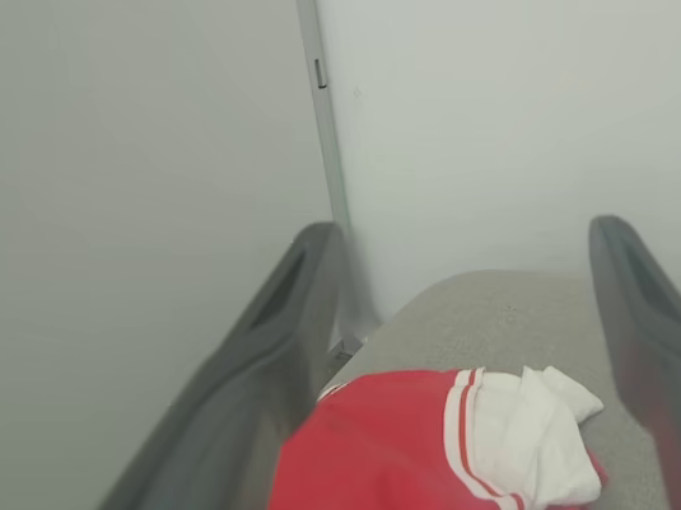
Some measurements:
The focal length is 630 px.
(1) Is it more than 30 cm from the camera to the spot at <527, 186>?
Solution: Yes.
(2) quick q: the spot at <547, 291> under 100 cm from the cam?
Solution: Yes.
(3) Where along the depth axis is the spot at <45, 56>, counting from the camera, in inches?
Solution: Approx. 21.0 in.
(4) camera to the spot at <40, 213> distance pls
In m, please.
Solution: Approx. 0.559 m.
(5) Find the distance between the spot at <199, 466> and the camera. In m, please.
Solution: Approx. 0.072 m.
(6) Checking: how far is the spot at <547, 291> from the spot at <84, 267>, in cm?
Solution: Approx. 39.9 cm.
